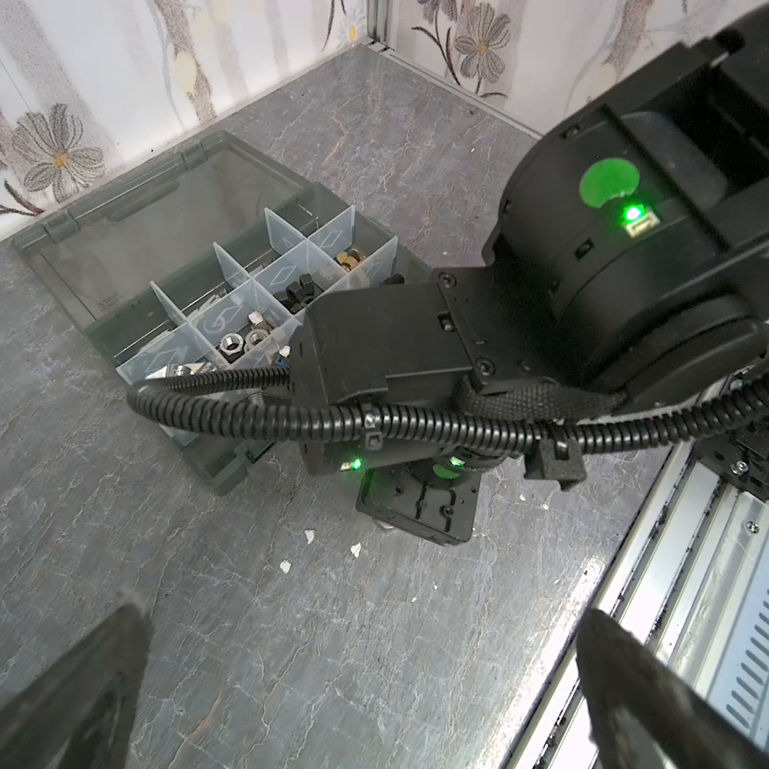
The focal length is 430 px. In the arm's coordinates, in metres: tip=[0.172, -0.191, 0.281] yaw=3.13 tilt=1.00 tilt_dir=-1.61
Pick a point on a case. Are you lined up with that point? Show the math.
Case: pixel (224, 476)
Spot straight below the gripper: (342, 644)
Error right in the image ≈ -0.097 m
Error up in the image ≈ 0.110 m
Image right, in the arm's axes = (cos(yaw), sin(yaw)) = (cos(3.13), sin(3.13)) = (-1.000, 0.012)
Image up, in the arm's axes = (-sin(yaw), cos(yaw)) = (-0.012, -1.000)
Move = error right · image right + error up · image up = -0.097 · (-1.000, 0.012) + 0.110 · (-0.012, -1.000) = (0.096, -0.111) m
Target = tip + move = (0.172, -0.191) + (0.096, -0.111) = (0.268, -0.302) m
Length of the move = √(0.096² + (-0.111)²) = 0.147 m
Lined up (within 0.02 m)? 0.147 ≥ 0.02, so no
